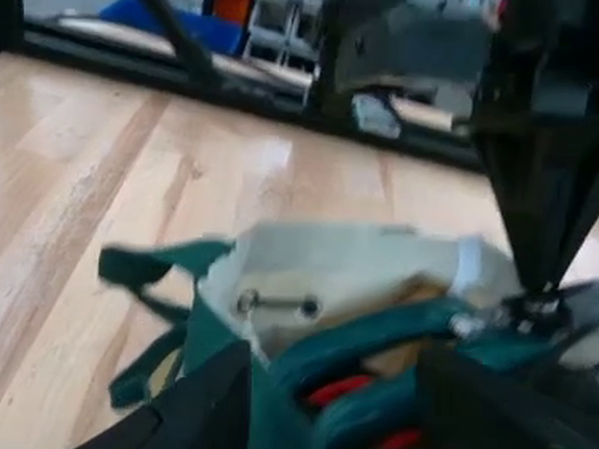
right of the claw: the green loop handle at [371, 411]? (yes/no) Yes.
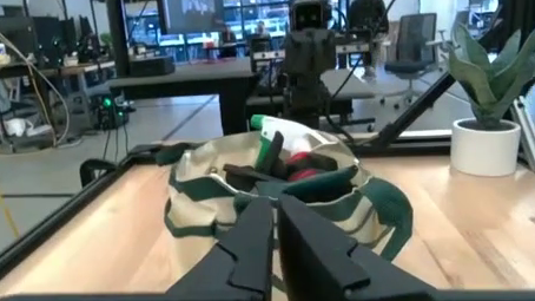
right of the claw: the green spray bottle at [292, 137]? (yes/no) Yes.
